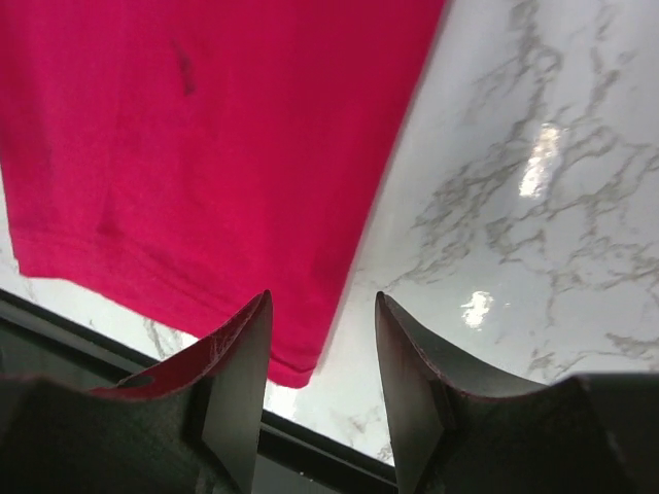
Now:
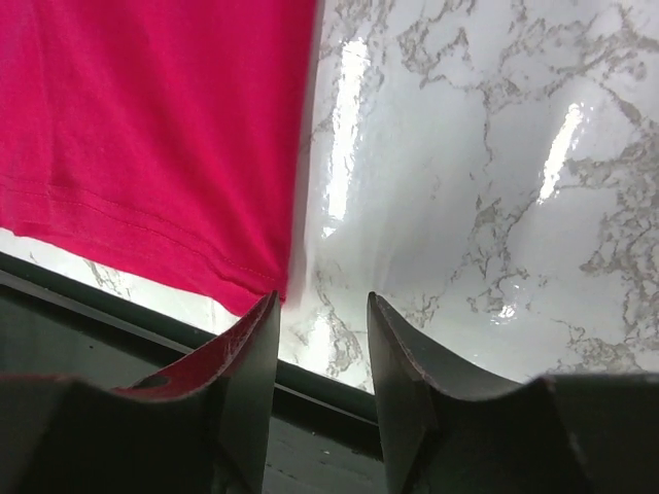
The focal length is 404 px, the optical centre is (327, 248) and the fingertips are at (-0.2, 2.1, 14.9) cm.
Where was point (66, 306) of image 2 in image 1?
[111, 360]
